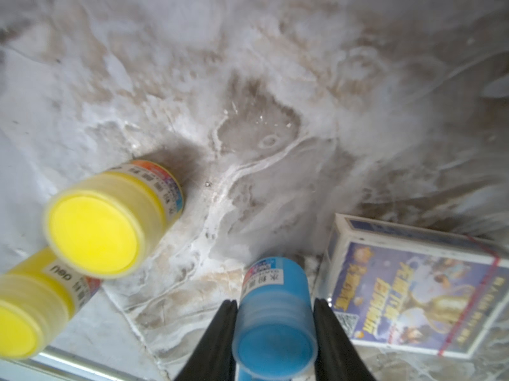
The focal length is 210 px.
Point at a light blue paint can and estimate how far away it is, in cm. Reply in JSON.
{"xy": [275, 317], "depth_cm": 7.4}
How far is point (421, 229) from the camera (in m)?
0.107
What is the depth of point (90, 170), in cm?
9.8
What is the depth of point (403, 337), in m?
0.110
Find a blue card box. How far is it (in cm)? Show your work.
Position in the image: (421, 290)
Edges: (411, 352), (432, 231)
Size in the image = √((432 - 411)² + (352 - 231)²) = 123 px
Actual size ≈ 6.2 cm
Depth = focal length × actual size / size in the image = 210 × 6.2 / 123 = 10.6 cm
